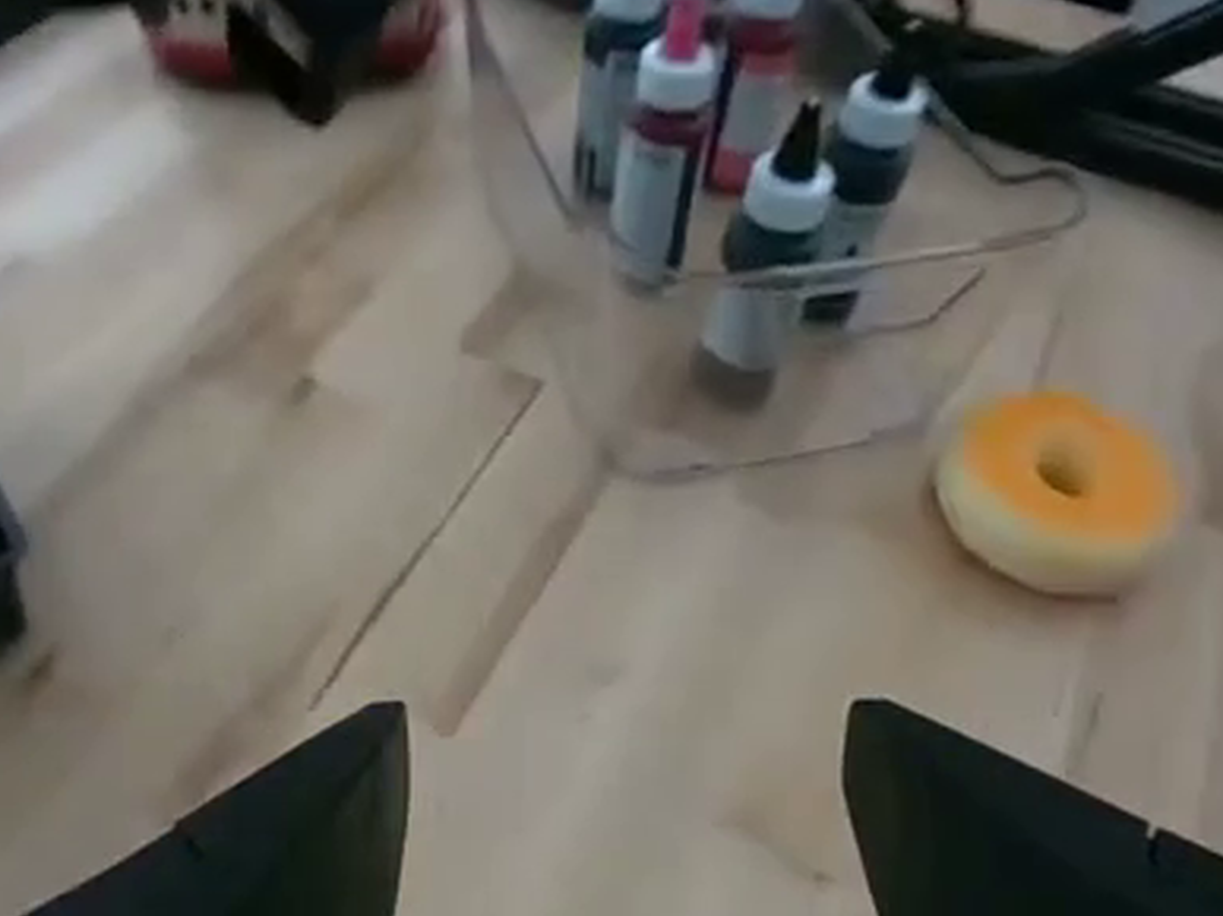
Do you know how wide the donut located at <1057, 488> is? (in centimeters)

About 7.8 cm

Please tell me the depth of the donut located at <1057, 488> as seen from the camera. (in centimeters)

About 38.0 cm

